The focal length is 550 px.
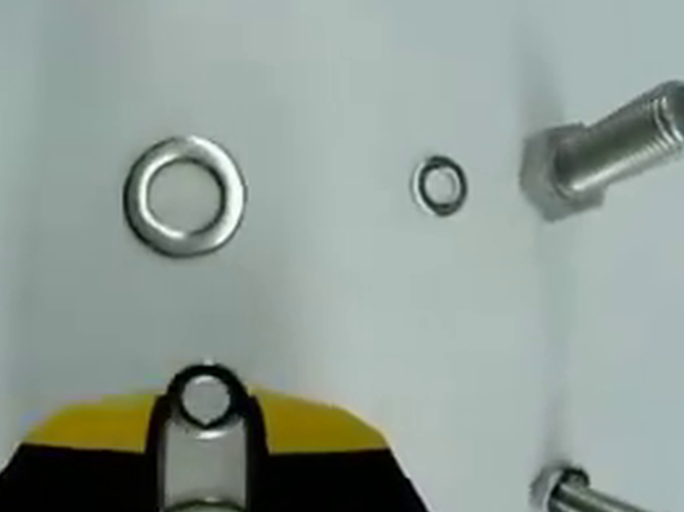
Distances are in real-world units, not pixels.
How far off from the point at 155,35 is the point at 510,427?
0.571 feet

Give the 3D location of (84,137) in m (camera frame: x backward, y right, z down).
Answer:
(-0.152, -0.078, -0.035)

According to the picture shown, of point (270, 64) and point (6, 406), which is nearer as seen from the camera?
point (6, 406)

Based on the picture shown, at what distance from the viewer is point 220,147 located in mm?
161

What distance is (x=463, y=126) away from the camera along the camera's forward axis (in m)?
0.179

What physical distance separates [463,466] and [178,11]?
17.5 centimetres

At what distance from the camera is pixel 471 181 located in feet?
0.585

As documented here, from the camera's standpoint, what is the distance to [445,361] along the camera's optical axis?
17.1 centimetres

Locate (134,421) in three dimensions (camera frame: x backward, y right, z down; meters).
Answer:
(-0.094, -0.036, 0.032)

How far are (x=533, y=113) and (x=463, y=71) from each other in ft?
0.099

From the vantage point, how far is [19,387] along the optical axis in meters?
0.142

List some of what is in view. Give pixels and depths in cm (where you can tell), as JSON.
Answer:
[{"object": "large washer", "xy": [184, 197], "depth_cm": 15.8}, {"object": "small washer", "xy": [445, 186], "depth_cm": 17.6}, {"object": "small bolt", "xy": [601, 505]}, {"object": "large bolt", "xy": [614, 152], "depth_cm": 14.2}]

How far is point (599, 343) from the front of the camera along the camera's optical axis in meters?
0.185

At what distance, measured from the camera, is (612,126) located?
143mm

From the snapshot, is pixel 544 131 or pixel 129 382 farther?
pixel 544 131

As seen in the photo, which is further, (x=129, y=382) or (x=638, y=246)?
(x=638, y=246)

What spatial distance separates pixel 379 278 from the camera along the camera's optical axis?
16.9 cm

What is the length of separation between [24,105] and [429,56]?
0.446 feet
